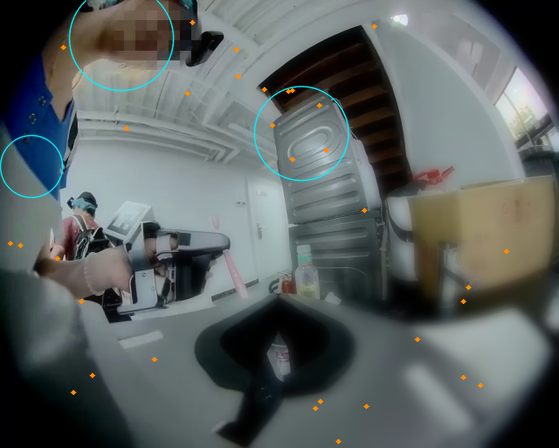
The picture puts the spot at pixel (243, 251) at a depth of 2.22 m.
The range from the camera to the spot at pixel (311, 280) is 0.36 m.
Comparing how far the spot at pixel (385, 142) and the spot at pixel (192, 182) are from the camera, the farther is the spot at pixel (192, 182).
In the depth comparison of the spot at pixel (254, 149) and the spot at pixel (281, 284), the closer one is the spot at pixel (281, 284).
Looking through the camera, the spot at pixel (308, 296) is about 0.36 m away.
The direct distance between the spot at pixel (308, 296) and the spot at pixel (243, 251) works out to 2.00 m.
